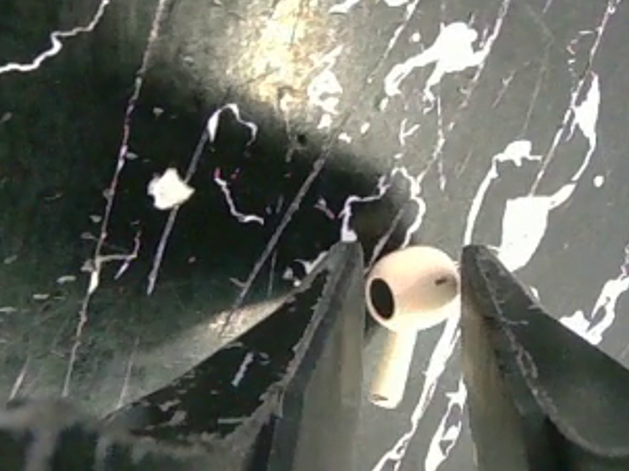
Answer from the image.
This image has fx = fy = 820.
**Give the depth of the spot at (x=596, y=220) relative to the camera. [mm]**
approximately 185 mm

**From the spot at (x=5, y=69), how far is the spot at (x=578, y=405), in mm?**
approximately 84 mm

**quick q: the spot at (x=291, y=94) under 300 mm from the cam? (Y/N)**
Y

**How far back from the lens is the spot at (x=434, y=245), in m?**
approximately 0.163 m

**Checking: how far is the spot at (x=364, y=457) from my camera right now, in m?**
approximately 0.180 m

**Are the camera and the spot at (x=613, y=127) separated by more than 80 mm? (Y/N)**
Y

